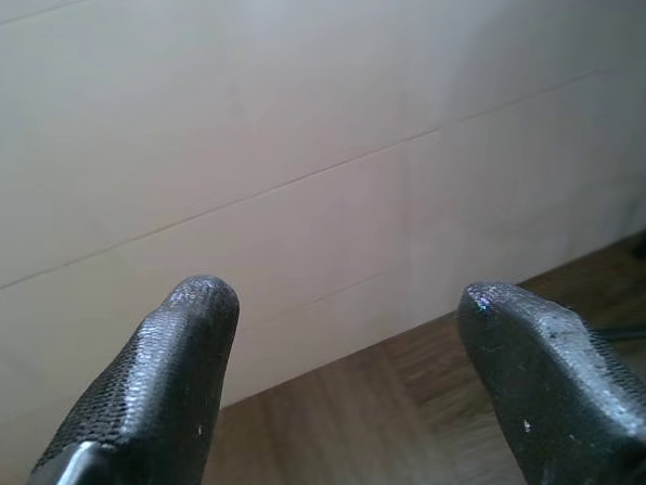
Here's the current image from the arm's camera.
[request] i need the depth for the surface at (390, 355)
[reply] 921mm.
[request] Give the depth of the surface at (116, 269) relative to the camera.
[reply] 584mm.
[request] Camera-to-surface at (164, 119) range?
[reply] 470mm.
